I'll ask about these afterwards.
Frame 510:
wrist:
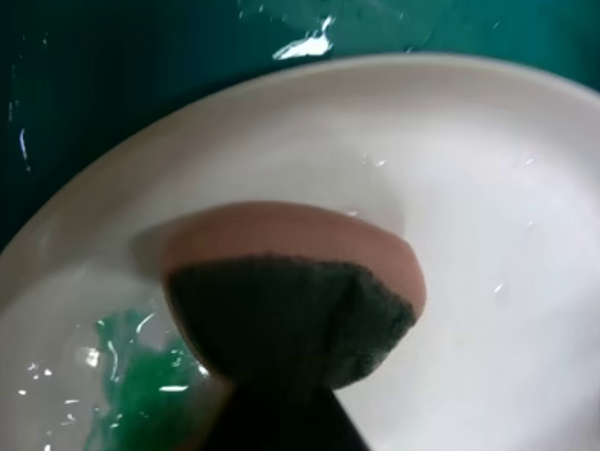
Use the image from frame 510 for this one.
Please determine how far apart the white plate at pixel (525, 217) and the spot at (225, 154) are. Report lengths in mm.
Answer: 74
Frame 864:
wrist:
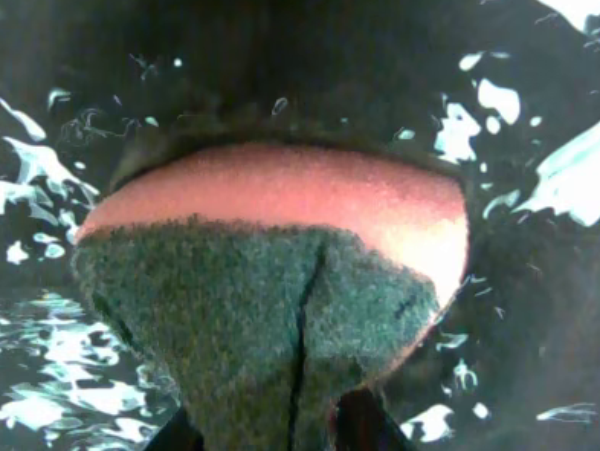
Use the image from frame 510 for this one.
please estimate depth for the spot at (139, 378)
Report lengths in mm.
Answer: 113
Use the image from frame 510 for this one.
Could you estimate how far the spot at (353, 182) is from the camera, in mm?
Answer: 109
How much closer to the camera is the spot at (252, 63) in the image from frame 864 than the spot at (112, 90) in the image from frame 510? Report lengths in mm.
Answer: 26
